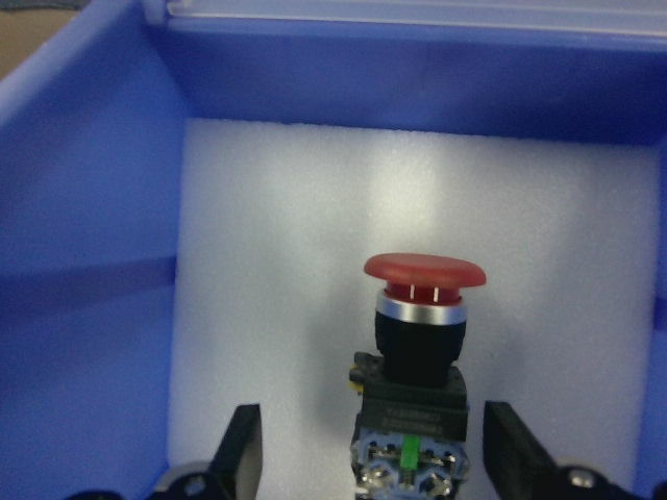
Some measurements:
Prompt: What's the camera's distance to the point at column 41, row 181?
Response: 11.0 cm from the camera.

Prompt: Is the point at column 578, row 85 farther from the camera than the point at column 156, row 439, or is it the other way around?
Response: The point at column 156, row 439.

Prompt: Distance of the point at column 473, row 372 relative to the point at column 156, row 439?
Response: Roughly 12.0 cm.

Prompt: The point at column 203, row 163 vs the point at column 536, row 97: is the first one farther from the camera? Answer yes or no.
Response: yes

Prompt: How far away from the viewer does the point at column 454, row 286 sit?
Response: Around 14.9 cm.

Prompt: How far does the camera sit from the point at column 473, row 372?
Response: 17.7 cm or so.

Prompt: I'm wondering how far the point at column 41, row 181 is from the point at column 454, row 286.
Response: The distance is about 11.4 cm.

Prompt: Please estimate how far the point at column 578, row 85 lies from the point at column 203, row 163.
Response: roughly 13.1 cm

